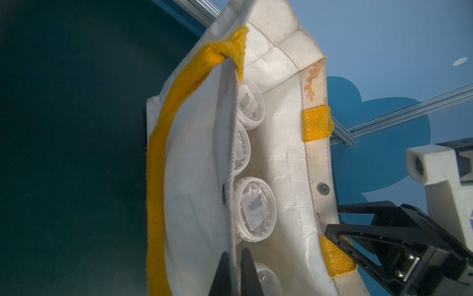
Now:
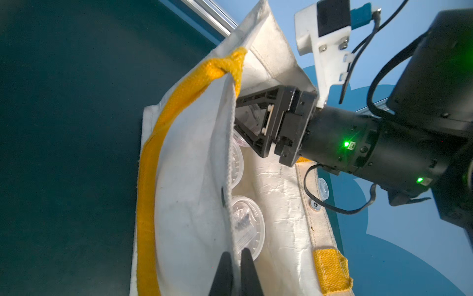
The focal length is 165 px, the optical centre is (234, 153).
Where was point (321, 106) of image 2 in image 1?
moved
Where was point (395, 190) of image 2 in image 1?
moved
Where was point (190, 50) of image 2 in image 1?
hidden
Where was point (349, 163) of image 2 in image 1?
moved
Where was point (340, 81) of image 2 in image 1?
moved
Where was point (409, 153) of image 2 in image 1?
moved
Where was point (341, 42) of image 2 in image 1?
moved
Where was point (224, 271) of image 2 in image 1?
on the gripper
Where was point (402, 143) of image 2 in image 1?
moved
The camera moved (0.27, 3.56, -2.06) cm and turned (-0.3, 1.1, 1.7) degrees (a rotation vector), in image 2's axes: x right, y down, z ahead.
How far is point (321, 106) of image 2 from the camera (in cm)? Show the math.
Match in image 1: it moved, so can't triangulate
Estimated depth ≈ 15.6 cm
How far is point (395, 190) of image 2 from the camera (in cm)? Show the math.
Match in image 1: it moved, so can't triangulate
Estimated depth ≈ 13.7 cm
